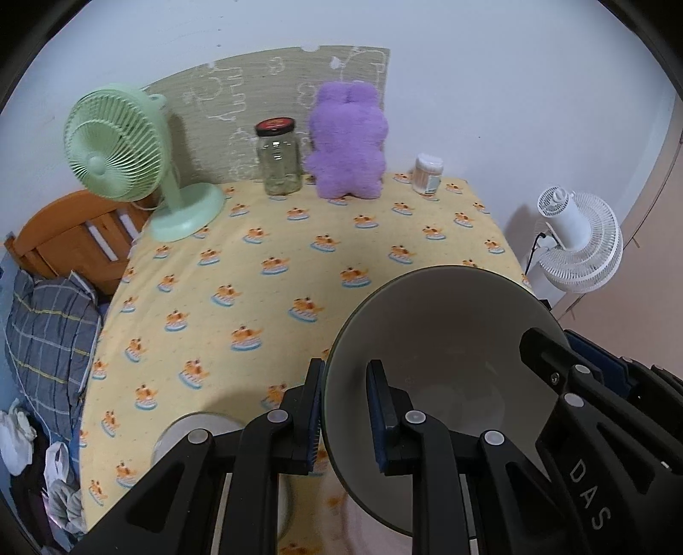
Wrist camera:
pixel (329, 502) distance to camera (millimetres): 202
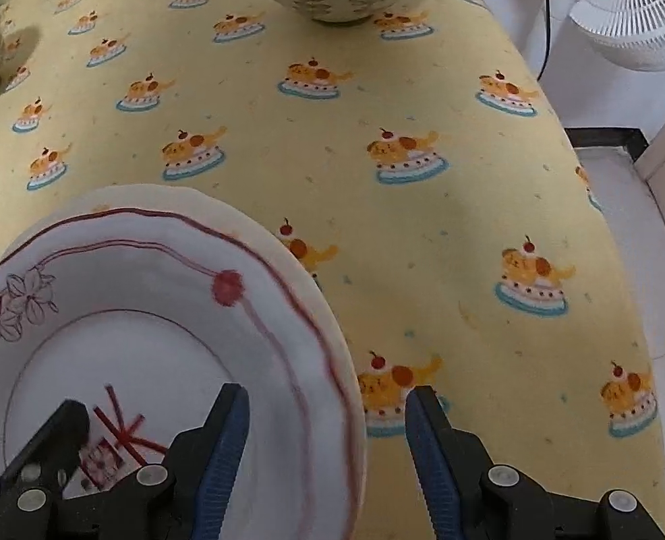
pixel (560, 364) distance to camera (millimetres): 163
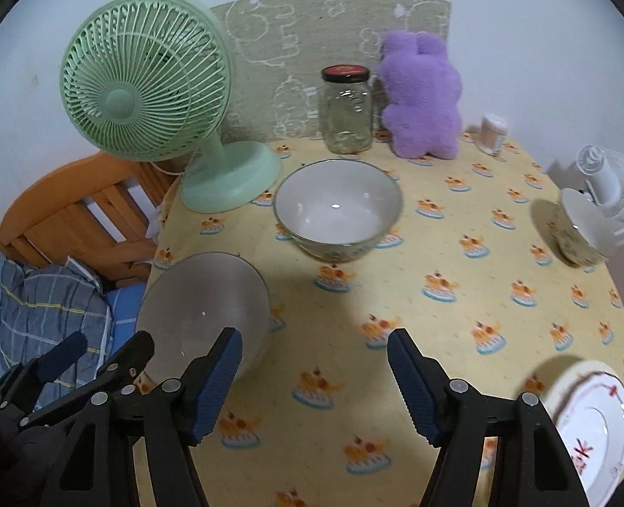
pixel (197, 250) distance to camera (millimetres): 321
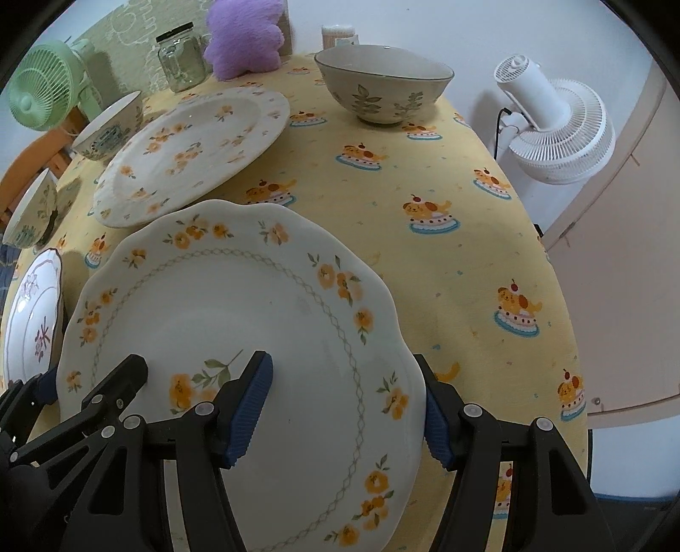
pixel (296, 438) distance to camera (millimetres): 108
